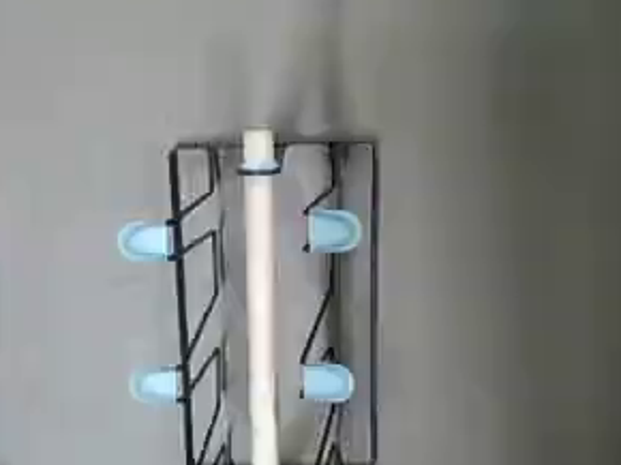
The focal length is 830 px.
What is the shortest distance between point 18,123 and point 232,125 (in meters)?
0.14

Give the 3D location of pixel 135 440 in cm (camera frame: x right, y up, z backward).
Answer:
(-12.5, -14.8, -57.4)

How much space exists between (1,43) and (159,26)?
104mm

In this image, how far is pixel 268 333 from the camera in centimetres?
38.7

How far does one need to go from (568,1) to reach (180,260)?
0.946 feet

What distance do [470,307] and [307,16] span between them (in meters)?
0.22

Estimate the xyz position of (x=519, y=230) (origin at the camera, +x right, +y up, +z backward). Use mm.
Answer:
(134, 0, -562)

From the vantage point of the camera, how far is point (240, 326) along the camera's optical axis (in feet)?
1.85

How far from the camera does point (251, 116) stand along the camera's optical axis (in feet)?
1.80

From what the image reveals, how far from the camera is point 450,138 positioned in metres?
0.55

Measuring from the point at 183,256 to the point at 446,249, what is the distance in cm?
17.3

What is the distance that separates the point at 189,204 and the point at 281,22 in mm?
128

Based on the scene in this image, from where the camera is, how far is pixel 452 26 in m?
0.55

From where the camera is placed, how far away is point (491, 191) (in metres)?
0.56

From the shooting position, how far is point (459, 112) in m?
0.55

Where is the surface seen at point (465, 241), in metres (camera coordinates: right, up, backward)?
(0.100, -0.007, -0.562)

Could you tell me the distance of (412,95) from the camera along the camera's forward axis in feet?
1.81

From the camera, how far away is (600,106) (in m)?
0.56
